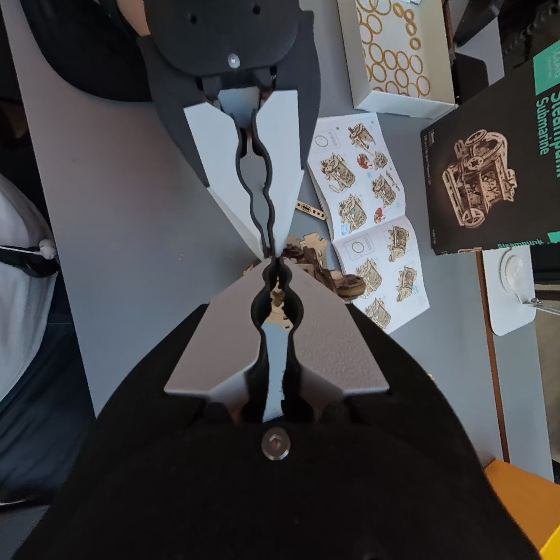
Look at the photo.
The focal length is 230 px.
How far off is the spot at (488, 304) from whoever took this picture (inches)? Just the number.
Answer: 17.3
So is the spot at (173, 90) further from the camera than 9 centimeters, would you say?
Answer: yep
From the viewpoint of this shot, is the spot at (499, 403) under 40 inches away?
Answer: yep
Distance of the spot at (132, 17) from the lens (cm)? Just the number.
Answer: 15.8
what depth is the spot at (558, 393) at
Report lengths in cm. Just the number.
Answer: 214.7
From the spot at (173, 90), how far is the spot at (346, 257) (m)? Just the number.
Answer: 0.238
